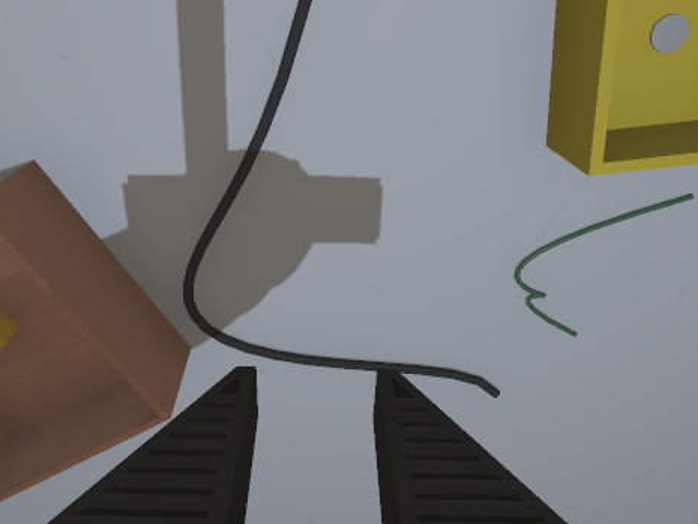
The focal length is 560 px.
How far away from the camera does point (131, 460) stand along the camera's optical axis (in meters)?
0.112

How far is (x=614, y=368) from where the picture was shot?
42.7 centimetres

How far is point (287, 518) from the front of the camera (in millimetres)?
479

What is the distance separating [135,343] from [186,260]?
0.061m

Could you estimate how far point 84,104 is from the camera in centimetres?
30.9

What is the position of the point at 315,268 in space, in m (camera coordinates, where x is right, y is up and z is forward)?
(-0.022, -0.004, 0.370)

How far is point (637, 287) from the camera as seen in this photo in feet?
1.297

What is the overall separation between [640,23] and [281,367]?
0.306 m

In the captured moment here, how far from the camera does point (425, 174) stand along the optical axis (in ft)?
1.133

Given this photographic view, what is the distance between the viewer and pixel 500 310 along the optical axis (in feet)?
1.299

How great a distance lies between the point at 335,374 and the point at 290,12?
245mm

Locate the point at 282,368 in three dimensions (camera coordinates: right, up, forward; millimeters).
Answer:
(-48, -76, 406)

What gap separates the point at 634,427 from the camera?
456 mm
